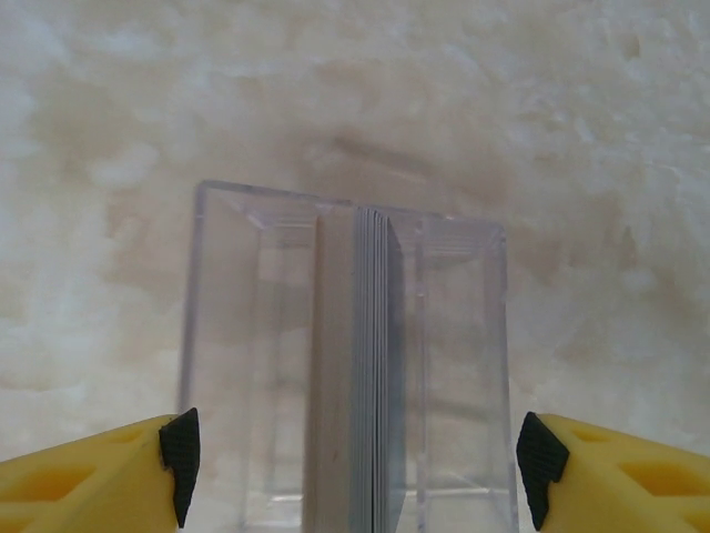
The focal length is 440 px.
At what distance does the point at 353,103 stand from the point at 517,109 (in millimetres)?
84

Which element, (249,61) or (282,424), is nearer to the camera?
(282,424)

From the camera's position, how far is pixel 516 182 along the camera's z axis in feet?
0.686

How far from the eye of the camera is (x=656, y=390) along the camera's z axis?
0.202 metres

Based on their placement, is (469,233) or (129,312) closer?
(129,312)

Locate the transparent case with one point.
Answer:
(279, 368)

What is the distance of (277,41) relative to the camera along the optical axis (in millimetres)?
201

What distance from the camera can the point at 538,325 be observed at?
19.7 centimetres

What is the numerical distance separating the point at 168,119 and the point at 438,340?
5.87 inches

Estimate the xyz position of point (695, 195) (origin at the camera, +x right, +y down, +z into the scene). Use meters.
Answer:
(0.179, -0.040, 0.227)

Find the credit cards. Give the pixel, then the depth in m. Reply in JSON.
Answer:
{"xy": [374, 354], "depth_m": 0.179}

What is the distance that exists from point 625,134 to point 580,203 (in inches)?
1.98

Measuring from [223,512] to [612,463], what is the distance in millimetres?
142

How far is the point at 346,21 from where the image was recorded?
209 mm

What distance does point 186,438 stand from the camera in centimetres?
9.0

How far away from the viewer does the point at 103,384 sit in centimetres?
16.2

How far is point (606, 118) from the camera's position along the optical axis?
0.741ft

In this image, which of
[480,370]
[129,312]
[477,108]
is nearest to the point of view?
[129,312]

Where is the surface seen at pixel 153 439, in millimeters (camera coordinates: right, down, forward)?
(-36, 30, 78)
